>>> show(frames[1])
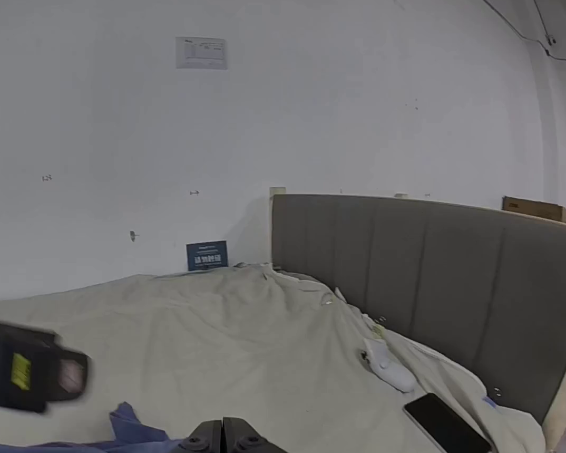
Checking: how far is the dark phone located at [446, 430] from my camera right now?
That's 13.1in.
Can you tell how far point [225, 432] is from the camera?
The depth is 3.2in.
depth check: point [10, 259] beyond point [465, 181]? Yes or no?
no
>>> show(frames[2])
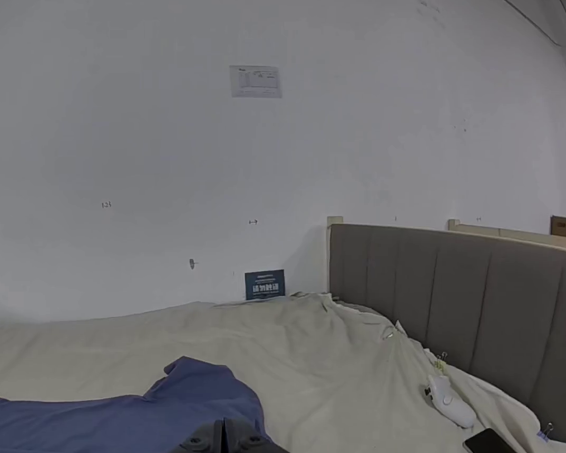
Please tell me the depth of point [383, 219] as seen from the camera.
That's 58.2in.
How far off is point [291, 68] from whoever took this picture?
52.0in or so.
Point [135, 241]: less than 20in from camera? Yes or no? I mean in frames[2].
no
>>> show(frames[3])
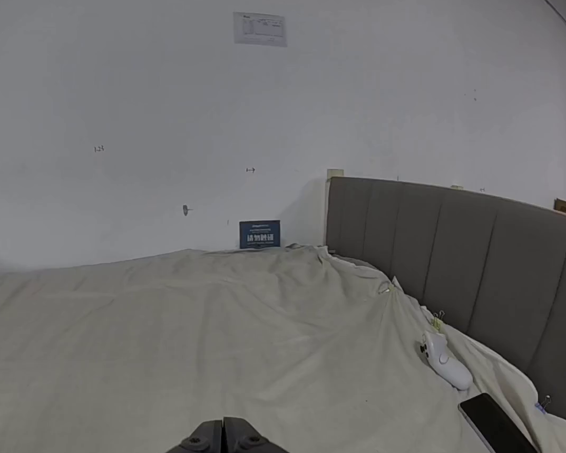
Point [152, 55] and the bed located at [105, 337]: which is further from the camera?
Point [152, 55] is deeper.
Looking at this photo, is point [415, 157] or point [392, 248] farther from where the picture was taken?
I'd go with point [415, 157].
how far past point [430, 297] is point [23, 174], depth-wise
Point [23, 174] is 11.3in farther back.
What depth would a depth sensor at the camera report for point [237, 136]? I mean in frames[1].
50.6in from the camera.
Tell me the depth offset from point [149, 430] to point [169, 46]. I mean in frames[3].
About 29.8in further away.
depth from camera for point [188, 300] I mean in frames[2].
Around 47.0in.
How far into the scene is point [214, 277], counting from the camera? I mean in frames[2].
About 48.4in from the camera.
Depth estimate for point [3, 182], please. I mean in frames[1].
33.5in.
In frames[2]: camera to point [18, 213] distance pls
37.9in from the camera.
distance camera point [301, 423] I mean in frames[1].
Roughly 14.4in.
